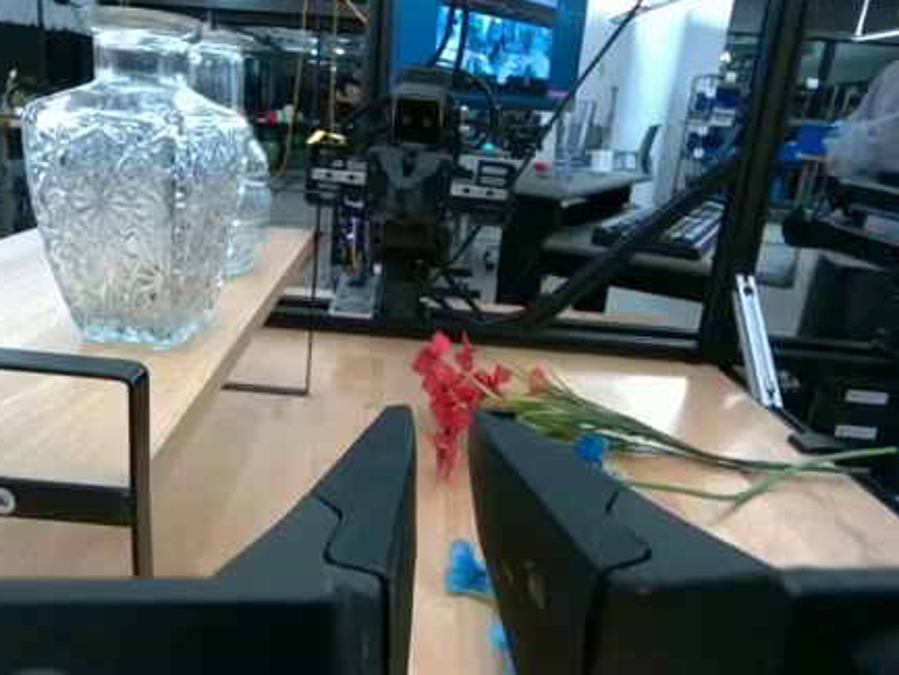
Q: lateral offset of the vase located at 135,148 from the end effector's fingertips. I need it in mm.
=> 99 mm to the left
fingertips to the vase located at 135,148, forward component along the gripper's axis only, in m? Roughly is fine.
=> roughly 0.16 m
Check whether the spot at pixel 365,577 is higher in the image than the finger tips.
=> no
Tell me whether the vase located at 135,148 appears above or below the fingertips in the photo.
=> above
